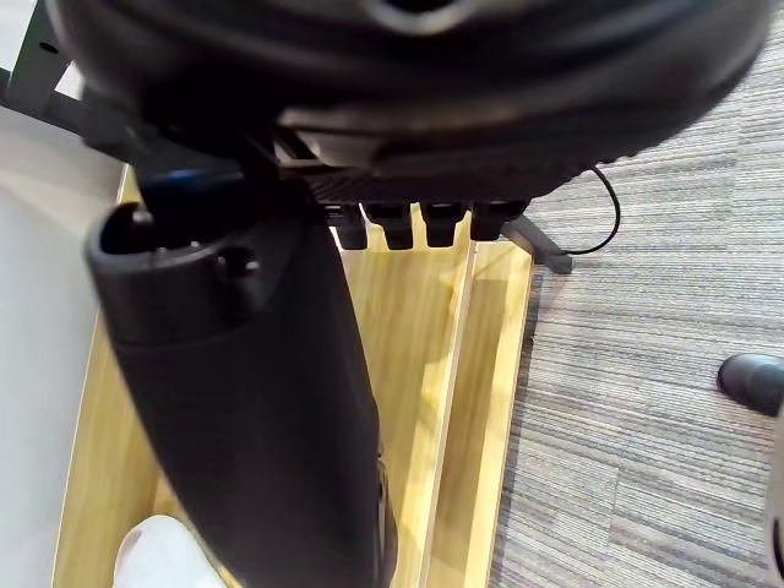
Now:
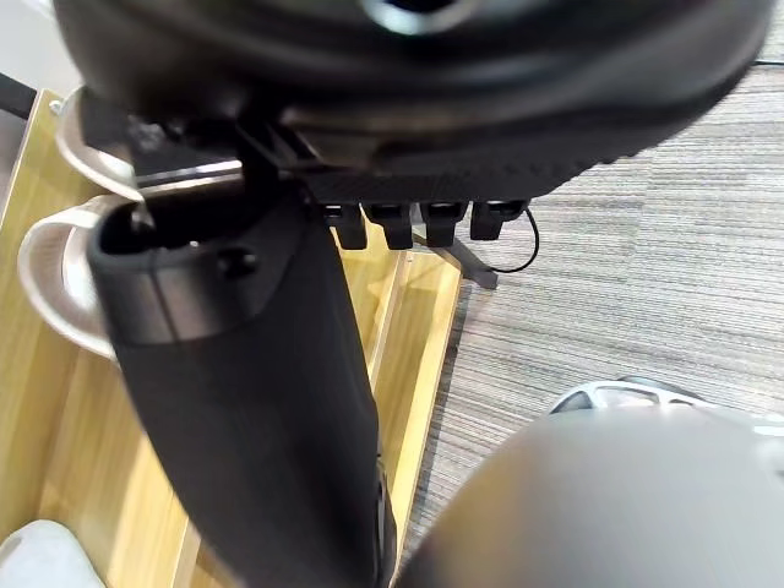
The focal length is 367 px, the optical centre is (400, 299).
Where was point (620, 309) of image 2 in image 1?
[722, 280]
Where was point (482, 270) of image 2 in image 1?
[555, 254]
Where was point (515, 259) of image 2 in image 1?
[590, 239]
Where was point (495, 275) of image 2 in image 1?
[569, 258]
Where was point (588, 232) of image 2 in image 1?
[674, 199]
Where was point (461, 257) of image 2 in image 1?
[534, 241]
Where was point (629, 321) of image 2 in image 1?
[734, 292]
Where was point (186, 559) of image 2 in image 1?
hidden
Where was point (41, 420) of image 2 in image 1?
hidden
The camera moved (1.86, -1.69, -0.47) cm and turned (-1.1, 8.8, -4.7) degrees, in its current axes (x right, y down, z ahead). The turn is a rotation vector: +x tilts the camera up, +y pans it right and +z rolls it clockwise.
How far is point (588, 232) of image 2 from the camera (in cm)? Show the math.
In image 1: (674, 199)
Lens distortion: small
Corrected for the turn = (674, 199) rotated by (1.1, -8.8, 4.7) degrees = (602, 220)
Disparity in x = 602 - 588 = 14 px
Pixels from centre = 602 - 400 = 202 px
Depth = (focal length · move right - pixels from centre · move ahead) / disparity = (367 · 1.86 - 202 · (-0.47)) / 14 = (682.62 - (-94.94)) / 14 = 777.56 / 14 = 55.5 cm
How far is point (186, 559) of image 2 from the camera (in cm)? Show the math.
In image 1: hidden, so can't triangulate
Depth ≈ 23.4 cm
